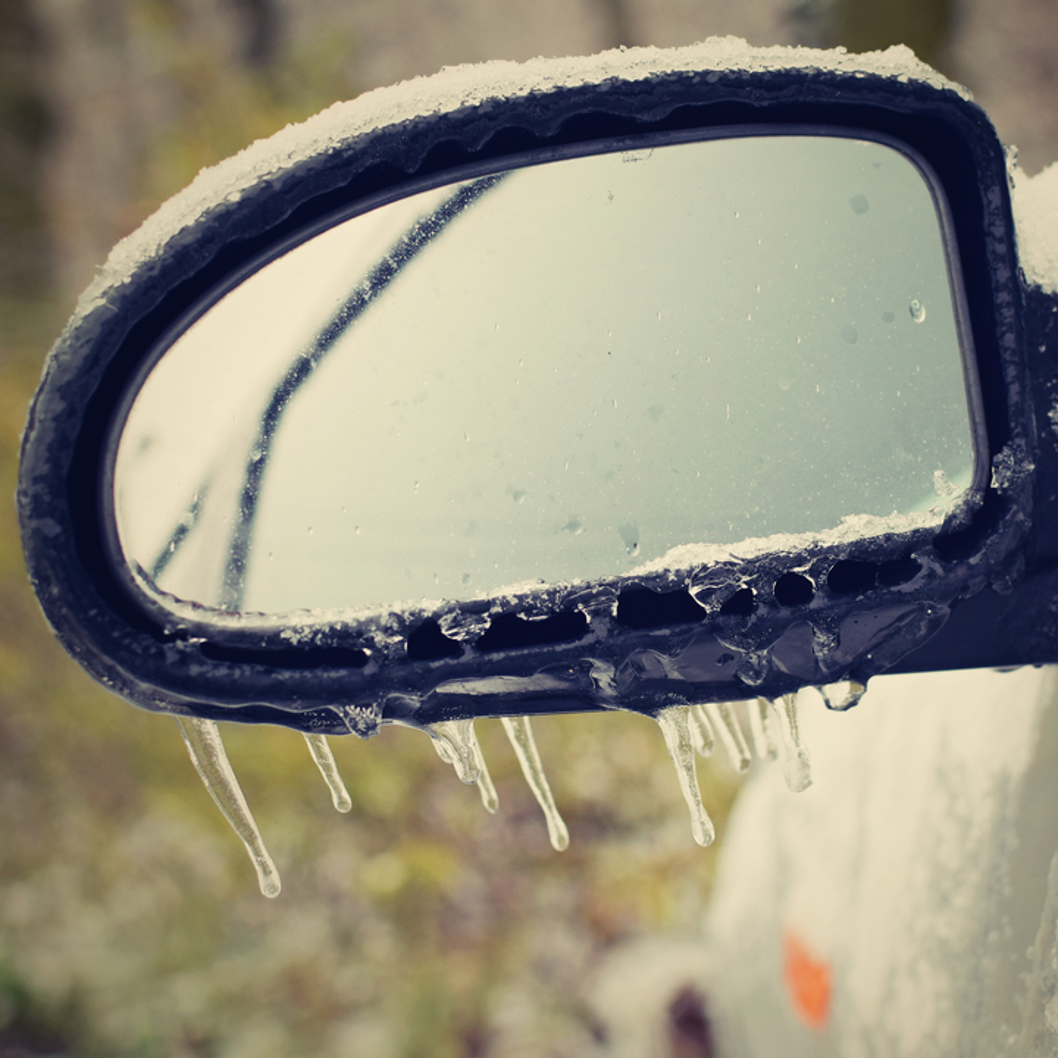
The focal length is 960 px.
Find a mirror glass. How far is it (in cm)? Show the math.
Pixel: (560, 382)
Edges: (113, 476), (954, 300)
Size in the image = √((954 - 113)² + (476 - 300)²) = 859 px
Real size ≈ 19.7 cm
Distance from the camera = focal length · real size / size in the image = 960 · 19.7 / 859 = 22.0 cm
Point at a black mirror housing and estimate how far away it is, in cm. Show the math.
Pixel: (554, 622)
Edges: (25, 468), (1032, 416)
Size in the image = √((1032 - 25)² + (468 - 416)²) = 1008 px
Real size ≈ 19.1 cm
Distance from the camera = focal length · real size / size in the image = 960 · 19.1 / 1008 = 18.2 cm
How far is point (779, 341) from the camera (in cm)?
22.0
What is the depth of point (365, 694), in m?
0.184
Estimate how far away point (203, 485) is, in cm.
24.1
